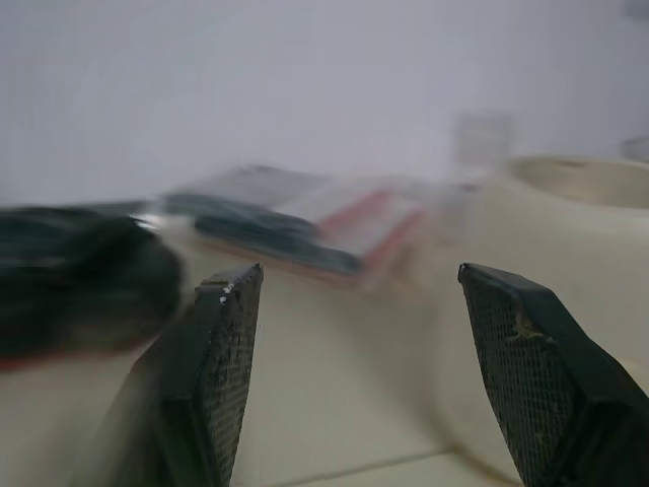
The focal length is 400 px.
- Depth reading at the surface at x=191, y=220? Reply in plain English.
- Somewhere near 19 inches.
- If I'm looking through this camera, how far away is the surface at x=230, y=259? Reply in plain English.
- Around 18 inches.
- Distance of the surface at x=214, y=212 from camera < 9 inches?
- no
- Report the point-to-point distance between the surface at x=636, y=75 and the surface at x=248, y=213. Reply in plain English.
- Roughly 35 inches in a straight line.
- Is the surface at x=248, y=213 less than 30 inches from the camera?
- yes
